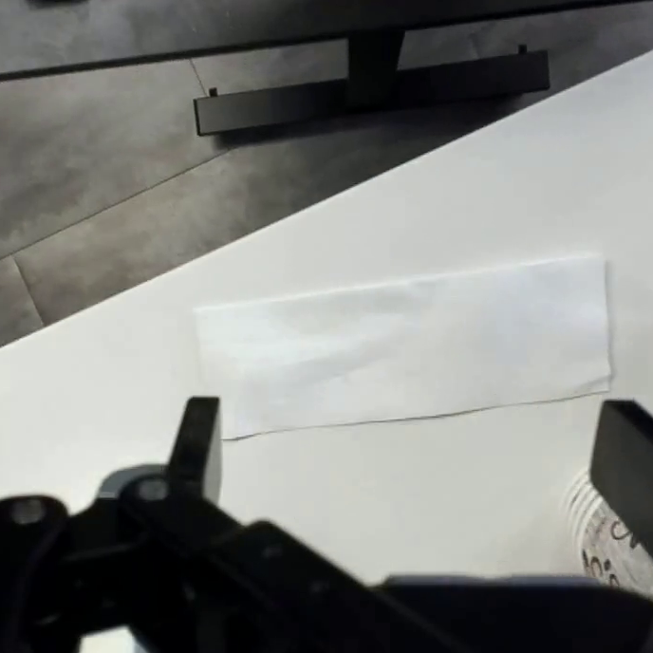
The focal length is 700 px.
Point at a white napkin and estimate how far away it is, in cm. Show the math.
Position in the image: (439, 345)
Edges: (205, 375), (607, 323)
Size in pixels = √((607 - 205)² + (375 - 323)²) = 405 px
True size ≈ 23.7 cm
Depth = focal length × true size / size in pixels = 700 × 23.7 / 405 = 41.0 cm
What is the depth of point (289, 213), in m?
1.310
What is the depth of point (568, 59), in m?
1.188
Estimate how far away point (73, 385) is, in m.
0.443
